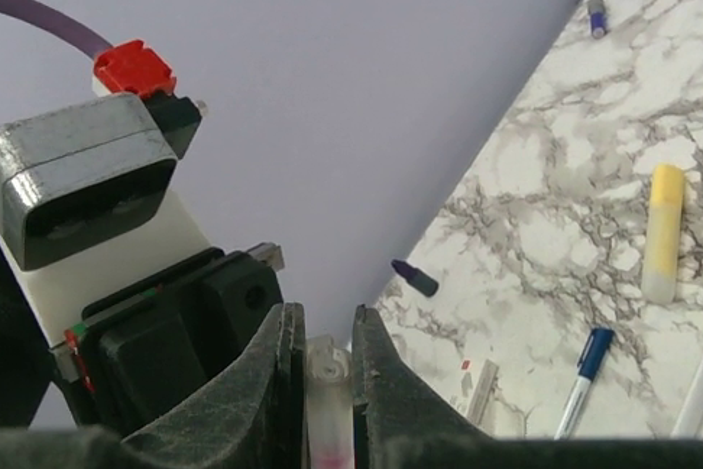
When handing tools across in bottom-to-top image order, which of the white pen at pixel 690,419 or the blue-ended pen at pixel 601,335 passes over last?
The blue-ended pen
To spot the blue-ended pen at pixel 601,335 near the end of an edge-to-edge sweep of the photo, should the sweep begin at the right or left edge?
Left
